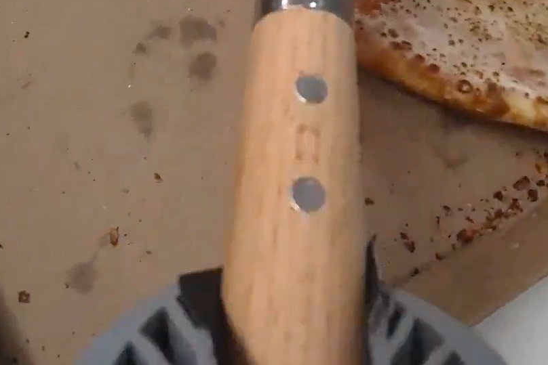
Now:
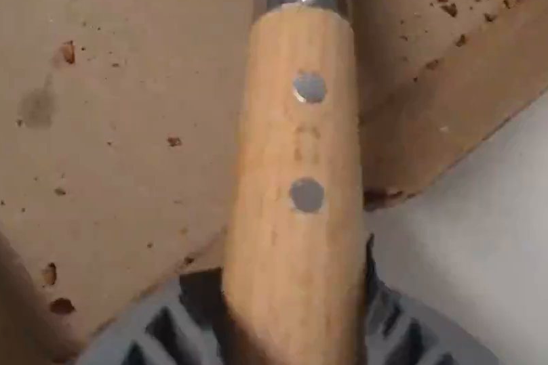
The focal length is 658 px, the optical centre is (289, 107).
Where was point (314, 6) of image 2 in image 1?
moved
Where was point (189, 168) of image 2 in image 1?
hidden
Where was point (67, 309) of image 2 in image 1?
out of view
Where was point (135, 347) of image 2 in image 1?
on the gripper
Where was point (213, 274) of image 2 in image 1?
on the gripper
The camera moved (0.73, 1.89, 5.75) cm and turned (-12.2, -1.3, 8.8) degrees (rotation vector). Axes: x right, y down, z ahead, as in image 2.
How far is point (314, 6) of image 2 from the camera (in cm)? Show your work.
In image 1: it moved, so can't triangulate
Estimated depth ~ 11.8 cm
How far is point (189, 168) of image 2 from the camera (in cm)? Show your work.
In image 1: hidden, so can't triangulate
Estimated depth ~ 16.7 cm
